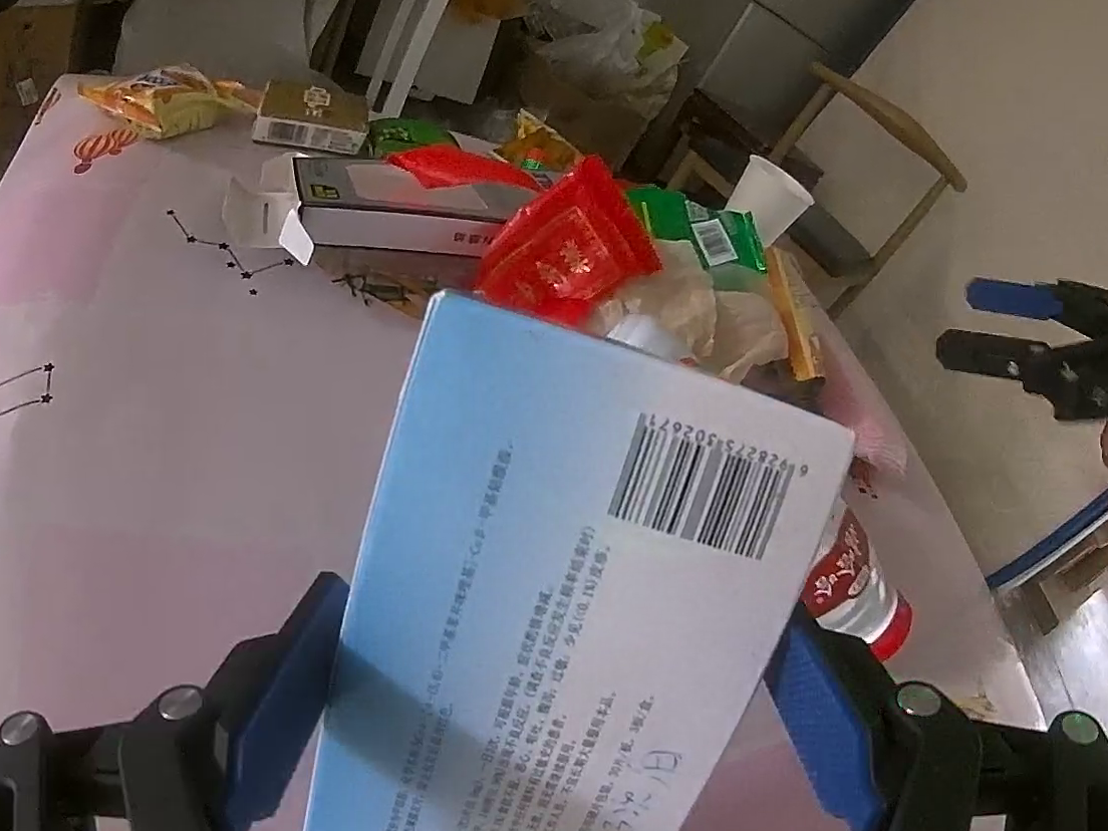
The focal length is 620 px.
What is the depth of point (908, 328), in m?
1.443
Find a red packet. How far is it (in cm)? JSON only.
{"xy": [570, 246], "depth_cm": 27.9}
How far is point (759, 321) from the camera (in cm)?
31.9
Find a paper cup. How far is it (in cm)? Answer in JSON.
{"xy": [769, 195], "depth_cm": 51.0}
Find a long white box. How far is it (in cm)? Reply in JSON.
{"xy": [388, 206], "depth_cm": 26.0}
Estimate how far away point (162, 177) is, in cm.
27.1
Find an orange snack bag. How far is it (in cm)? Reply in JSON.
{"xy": [168, 99], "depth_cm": 27.5}
